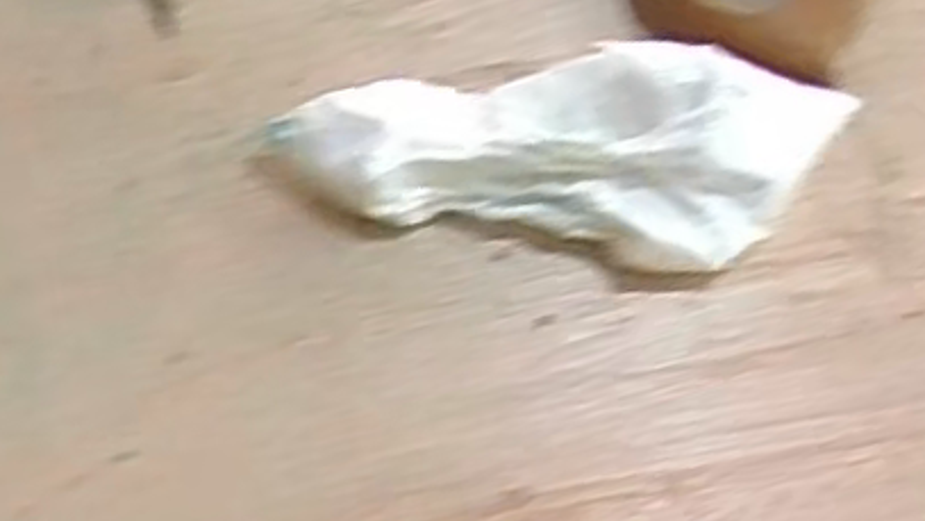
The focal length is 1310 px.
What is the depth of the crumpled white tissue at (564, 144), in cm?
45.9
